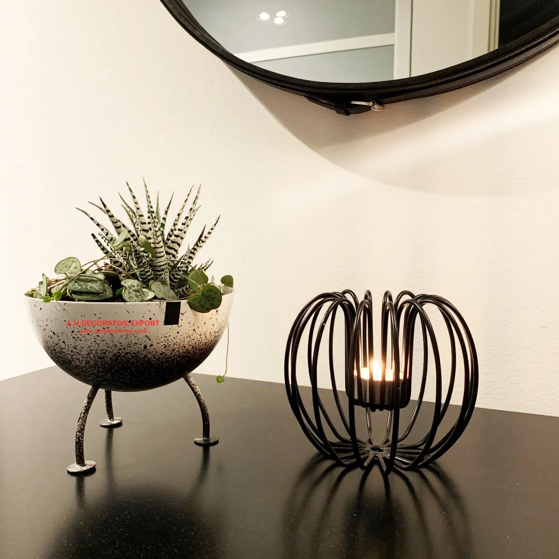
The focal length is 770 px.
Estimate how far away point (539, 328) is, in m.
0.764
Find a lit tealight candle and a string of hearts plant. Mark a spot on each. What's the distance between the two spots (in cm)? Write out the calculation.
Lit tealight candle: at (378, 372), depth ≈ 58.6 cm
String of hearts plant: at (139, 262), depth ≈ 59.9 cm
Offset across the image ≈ 20.2 cm
Depth offset = 59.9 - 58.6 = 1.3 cm
Straight-line distance = √(offset across the image² + depth offset²) = √(20.2² + 1.3²) = 20.2 cm
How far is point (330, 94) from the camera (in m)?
0.791
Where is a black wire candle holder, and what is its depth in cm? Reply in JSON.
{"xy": [380, 378], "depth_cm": 57.7}
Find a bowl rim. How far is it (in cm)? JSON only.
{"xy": [119, 302], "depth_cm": 56.1}
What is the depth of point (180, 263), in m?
0.617
